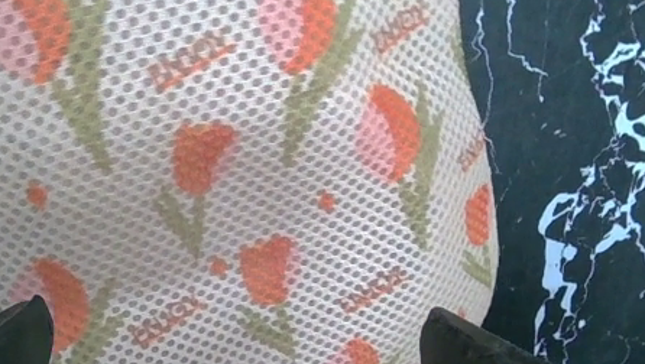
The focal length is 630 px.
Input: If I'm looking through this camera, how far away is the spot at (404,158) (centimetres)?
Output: 18.7
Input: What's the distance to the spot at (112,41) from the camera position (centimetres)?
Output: 14.3
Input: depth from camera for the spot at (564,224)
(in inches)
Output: 11.3
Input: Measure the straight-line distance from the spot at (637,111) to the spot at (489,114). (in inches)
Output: 2.9
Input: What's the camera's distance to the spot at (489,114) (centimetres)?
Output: 25.3
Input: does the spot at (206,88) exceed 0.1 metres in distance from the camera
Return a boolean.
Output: true
